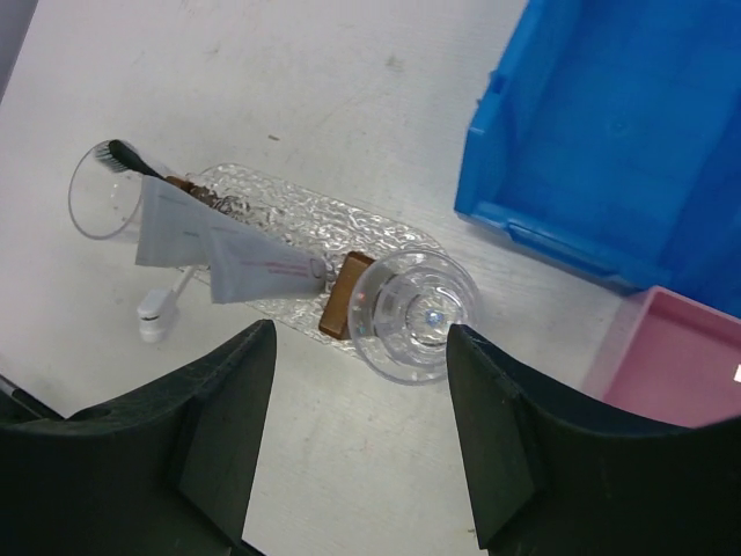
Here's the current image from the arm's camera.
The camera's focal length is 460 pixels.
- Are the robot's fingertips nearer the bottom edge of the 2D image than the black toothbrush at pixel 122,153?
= yes
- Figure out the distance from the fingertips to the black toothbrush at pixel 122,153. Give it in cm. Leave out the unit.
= 17.6
